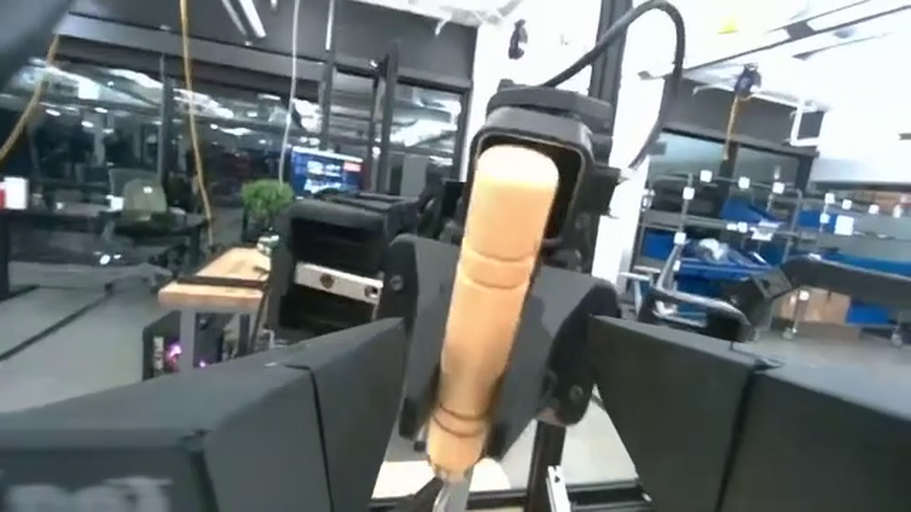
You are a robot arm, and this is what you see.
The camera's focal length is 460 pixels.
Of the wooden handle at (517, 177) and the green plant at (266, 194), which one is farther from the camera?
The green plant

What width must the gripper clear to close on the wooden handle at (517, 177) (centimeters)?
About 1.6 centimeters

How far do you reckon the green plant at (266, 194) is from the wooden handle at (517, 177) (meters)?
About 2.202 meters

